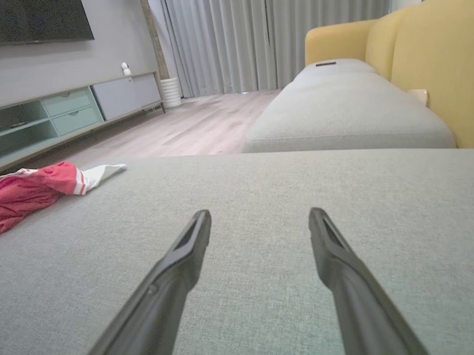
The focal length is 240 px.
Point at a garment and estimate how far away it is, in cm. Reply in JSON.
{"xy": [5, 199], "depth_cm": 34.0}
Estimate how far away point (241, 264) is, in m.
0.220
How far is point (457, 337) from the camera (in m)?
0.148
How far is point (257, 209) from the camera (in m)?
0.284
